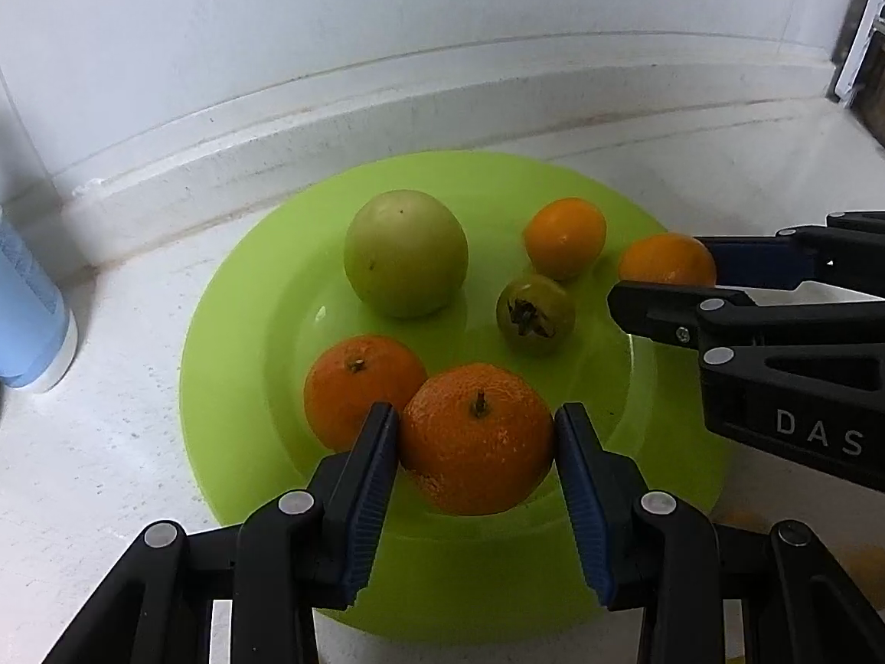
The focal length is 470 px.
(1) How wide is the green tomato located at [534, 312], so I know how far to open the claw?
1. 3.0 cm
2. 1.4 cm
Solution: 1
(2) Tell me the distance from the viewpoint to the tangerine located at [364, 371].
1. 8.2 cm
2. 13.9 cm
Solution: 2
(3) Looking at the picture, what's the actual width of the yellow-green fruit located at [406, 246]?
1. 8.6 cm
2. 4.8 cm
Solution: 2
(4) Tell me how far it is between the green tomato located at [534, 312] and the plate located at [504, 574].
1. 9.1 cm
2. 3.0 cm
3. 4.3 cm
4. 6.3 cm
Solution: 1
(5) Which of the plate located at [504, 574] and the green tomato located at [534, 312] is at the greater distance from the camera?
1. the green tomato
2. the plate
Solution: 1
